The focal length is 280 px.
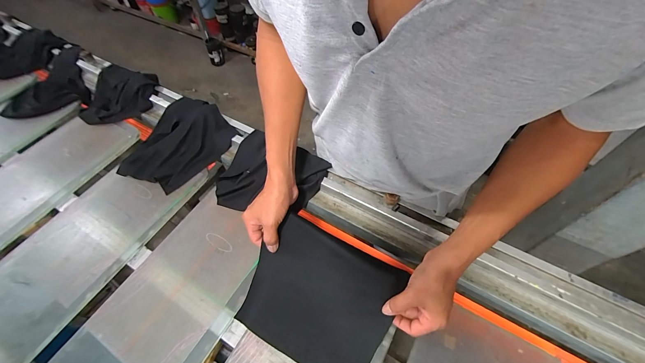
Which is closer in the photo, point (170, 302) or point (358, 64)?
point (358, 64)

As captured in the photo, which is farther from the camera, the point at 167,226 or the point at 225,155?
the point at 225,155

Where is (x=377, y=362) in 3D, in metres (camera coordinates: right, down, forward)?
(0.078, 0.258, 0.405)

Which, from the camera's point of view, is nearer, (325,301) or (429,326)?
(429,326)

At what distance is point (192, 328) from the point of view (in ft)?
1.423

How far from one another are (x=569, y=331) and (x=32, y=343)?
2.595 feet

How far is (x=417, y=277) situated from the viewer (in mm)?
395

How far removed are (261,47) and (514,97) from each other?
0.359 meters

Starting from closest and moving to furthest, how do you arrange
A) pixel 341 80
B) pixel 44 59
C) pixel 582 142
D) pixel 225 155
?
pixel 341 80 → pixel 582 142 → pixel 225 155 → pixel 44 59

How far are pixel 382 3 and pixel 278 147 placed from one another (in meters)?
0.284

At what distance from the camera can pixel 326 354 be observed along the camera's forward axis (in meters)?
0.412

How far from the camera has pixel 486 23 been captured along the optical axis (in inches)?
7.05

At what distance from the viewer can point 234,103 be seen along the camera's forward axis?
5.943 ft

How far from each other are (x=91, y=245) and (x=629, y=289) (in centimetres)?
187.5

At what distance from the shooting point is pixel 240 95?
1860mm

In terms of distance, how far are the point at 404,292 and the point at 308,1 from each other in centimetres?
36.9

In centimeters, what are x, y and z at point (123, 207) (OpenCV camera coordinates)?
(-38.6, 5.0, 55.0)

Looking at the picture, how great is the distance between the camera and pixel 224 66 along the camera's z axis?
1988 millimetres

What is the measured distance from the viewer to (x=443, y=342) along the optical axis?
0.419 metres

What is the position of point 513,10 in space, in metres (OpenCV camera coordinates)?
(0.114, -0.102, 0.170)

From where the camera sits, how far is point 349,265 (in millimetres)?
457

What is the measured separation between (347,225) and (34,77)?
3.097ft

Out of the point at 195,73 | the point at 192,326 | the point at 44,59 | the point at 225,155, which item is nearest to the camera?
the point at 192,326
